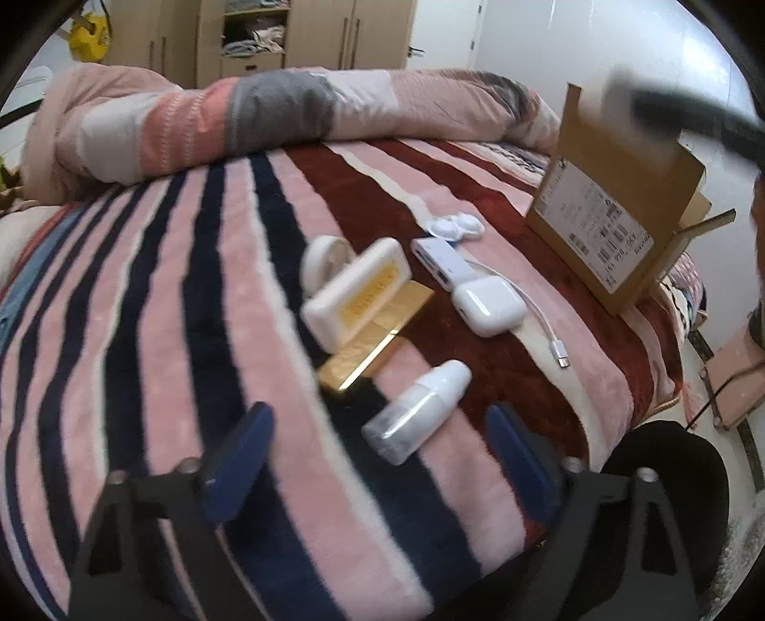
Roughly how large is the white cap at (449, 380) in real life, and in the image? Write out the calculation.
Actual size ≈ 2.0 cm
Edge pixels: (433, 368), (464, 392)
Apparent size = √((464 - 433)² + (392 - 368)²) = 39 px
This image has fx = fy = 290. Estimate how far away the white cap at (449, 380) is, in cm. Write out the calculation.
Distance from the camera = focal length · actual size / apparent size = 290 · 2.0 / 39 = 14.9 cm
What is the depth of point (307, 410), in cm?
14.2
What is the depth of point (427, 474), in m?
0.13
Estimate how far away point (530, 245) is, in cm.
27.2
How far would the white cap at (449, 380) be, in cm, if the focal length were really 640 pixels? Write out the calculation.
Distance from the camera = focal length · actual size / apparent size = 640 · 2.0 / 39 = 32.8 cm
